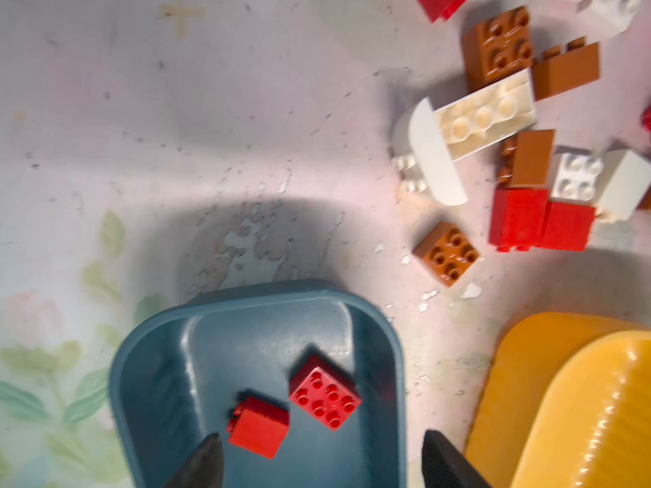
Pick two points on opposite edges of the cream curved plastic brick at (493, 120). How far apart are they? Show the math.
Real span: about 3.2 cm
Endpoints: (479, 90), (502, 139)
Span in pixels = sqrt((502 - 479)^2 + (139 - 90)^2) = 54 px
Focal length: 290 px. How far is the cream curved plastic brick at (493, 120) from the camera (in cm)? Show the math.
Depth = focal length * real span / span in pixels = 290 * 3.2 / 54 = 17.2 cm
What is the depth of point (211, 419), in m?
0.237
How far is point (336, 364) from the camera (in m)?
0.238
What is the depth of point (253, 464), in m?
0.251
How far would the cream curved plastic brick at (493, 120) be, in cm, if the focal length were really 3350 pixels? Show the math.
Depth = focal length * real span / span in pixels = 3350 * 3.2 / 54 = 198.5 cm
